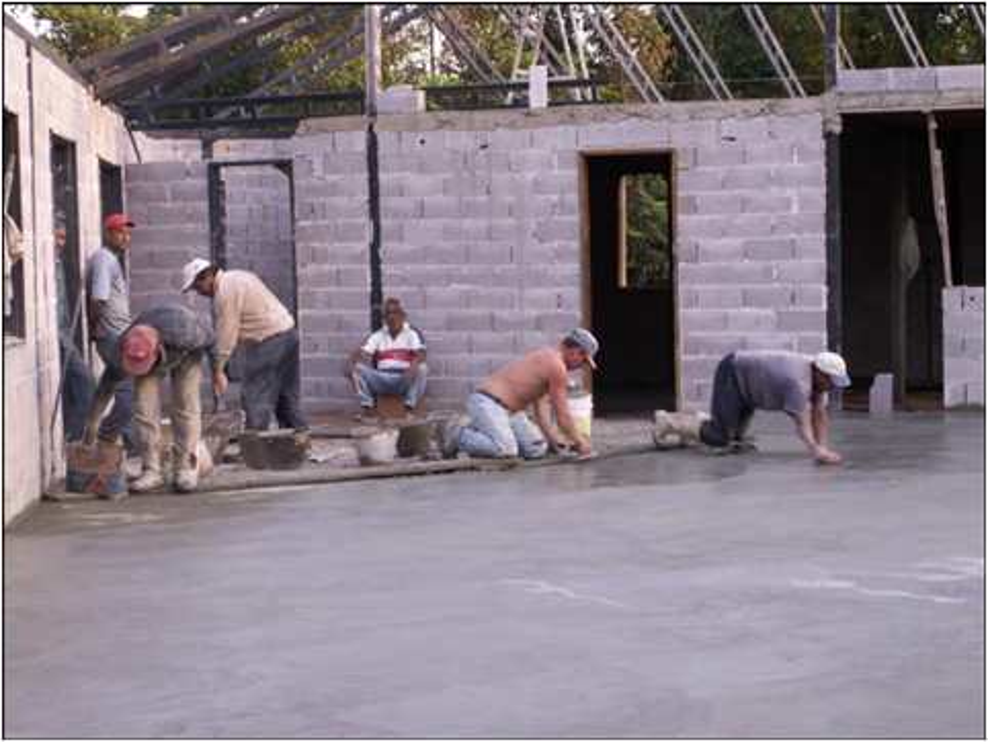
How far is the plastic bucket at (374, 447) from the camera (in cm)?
1318.8
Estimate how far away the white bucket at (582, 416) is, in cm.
1395.3
